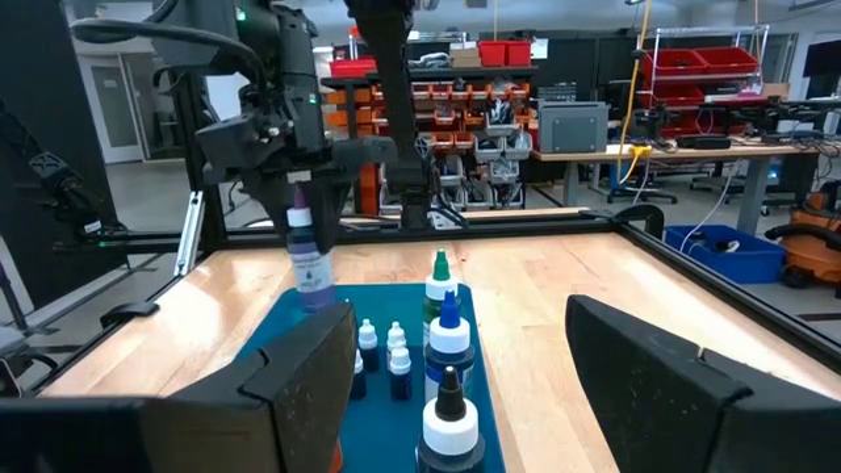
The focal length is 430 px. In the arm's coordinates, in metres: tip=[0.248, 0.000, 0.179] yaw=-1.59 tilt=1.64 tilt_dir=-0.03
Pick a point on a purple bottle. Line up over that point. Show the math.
Purple bottle: at (305, 256)
Going straight down, the gripper lands: below the picture
Offset right in the picture ≈ -0.117 m
Offset up in the picture ≈ 0.259 m
Picture right, in the arm's axes = (cos(yaw), sin(yaw)) = (cos(-1.59), sin(-1.59)) = (-0.019, -1.000)
Picture up, in the arm's axes = (-sin(yaw), cos(yaw)) = (1.000, -0.019)
Move = offset right · picture right + offset up · picture up = -0.117 · (-0.019, -1.000) + 0.259 · (1.000, -0.019) = (0.261, 0.112) m
New position = tip + move = (0.248, 0.000) + (0.261, 0.112) = (0.509, 0.112) m
Length of the move = √(0.261² + 0.112²) = 0.284 m
Lined up to begin with (within 0.02 m)? 0.284 ≥ 0.02, so no
